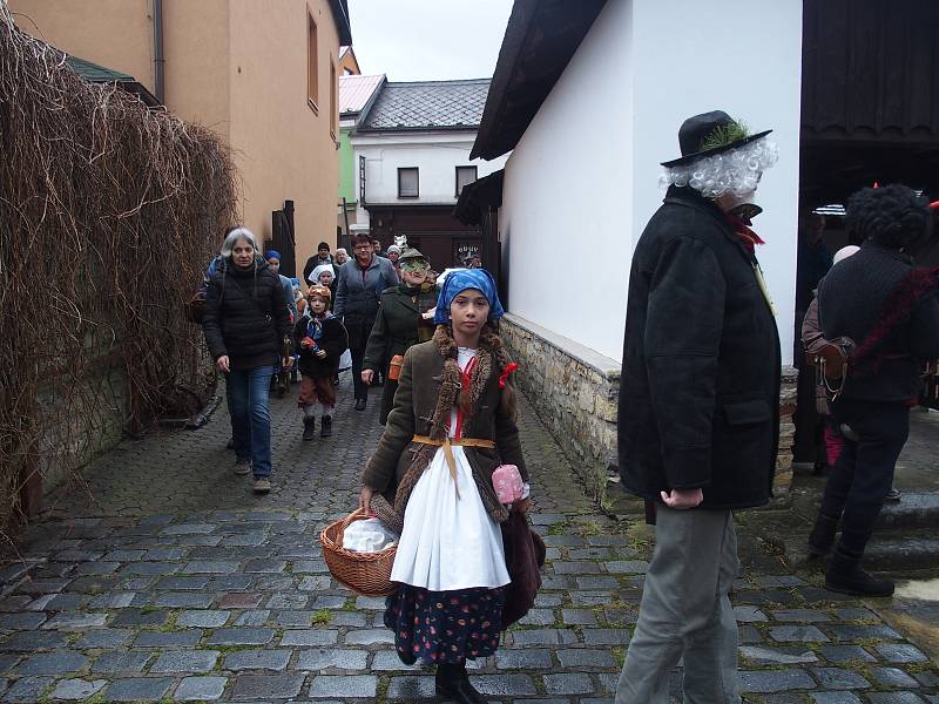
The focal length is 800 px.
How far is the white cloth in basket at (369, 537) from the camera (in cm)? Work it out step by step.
Endpoints: (342, 536), (396, 536)
Physical span ≈ 19.4 cm
Span in pixels = 396 - 342 = 54 px
Depth = focal length · physical span / span in pixels = 800 · 19.4 / 54 = 287.4 cm
